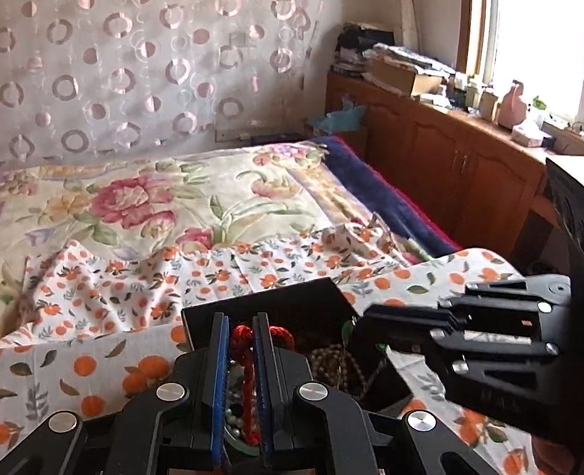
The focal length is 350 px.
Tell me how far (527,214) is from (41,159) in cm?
241.6

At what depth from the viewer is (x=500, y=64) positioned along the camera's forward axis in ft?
5.106

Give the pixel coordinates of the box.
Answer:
[270, 305]

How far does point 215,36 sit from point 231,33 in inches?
3.68

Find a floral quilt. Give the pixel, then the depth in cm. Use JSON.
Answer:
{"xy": [156, 202], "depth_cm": 98.5}

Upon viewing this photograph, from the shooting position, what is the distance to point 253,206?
3.332ft

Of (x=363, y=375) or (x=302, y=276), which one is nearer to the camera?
(x=363, y=375)

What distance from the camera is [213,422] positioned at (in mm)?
71

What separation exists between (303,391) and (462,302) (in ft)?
0.464

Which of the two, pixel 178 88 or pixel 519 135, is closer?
pixel 519 135

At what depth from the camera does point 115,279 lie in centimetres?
68.2

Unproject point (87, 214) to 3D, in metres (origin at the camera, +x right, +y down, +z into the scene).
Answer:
(-0.596, -0.068, 0.900)

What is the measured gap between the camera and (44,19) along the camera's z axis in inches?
46.95

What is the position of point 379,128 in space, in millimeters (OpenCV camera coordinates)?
(494, -591, 1828)

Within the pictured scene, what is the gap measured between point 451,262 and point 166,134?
1855 millimetres

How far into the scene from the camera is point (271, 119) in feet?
6.859

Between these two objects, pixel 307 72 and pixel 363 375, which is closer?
pixel 363 375

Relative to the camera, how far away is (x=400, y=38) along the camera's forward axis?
1816mm

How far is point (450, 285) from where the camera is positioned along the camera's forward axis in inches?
15.14

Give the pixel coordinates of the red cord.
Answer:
(244,350)
